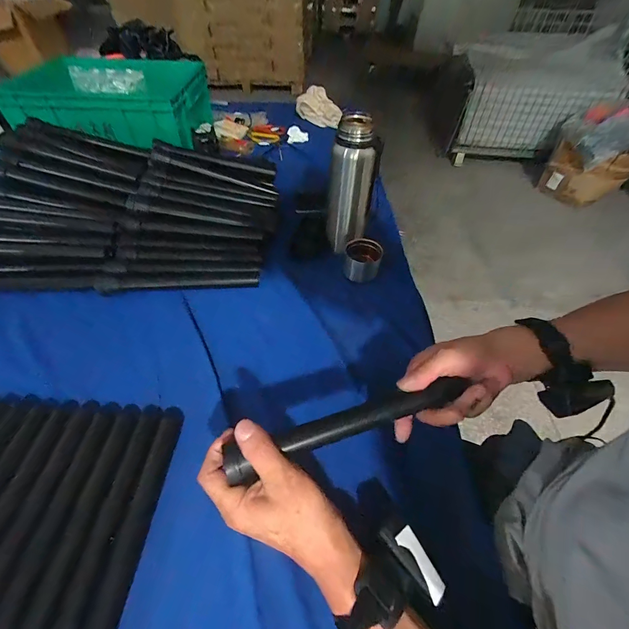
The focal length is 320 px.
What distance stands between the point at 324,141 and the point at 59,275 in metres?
0.75

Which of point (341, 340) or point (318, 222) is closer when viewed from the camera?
point (341, 340)

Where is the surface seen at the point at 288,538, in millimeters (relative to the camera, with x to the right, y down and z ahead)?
(-20, 176, 251)

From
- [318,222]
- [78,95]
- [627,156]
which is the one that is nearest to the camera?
[318,222]

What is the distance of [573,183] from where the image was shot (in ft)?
7.22

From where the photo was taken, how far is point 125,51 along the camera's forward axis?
53.70 inches

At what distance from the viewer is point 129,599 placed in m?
0.29

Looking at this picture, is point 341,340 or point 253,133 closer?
point 341,340

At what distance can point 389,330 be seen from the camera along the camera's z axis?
47.5 centimetres

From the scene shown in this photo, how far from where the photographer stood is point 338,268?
559 millimetres

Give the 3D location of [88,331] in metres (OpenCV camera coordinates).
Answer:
(-0.329, 0.025, 0.465)

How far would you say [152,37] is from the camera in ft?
4.42

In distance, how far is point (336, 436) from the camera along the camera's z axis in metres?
0.30

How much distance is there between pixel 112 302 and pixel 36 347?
109 millimetres

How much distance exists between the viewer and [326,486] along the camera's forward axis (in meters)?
0.34

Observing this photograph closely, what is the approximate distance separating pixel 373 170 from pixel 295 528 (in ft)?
1.58

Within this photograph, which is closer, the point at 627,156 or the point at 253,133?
the point at 253,133

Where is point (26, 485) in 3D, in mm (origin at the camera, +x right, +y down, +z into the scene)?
(-298, 177, 332)

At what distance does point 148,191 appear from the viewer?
57.9 cm

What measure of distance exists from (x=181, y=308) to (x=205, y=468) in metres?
0.28

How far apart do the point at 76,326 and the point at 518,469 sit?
62.4cm

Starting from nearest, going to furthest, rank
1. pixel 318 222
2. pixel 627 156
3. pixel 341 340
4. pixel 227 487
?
pixel 227 487 < pixel 341 340 < pixel 318 222 < pixel 627 156

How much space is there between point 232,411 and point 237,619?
7.36 inches
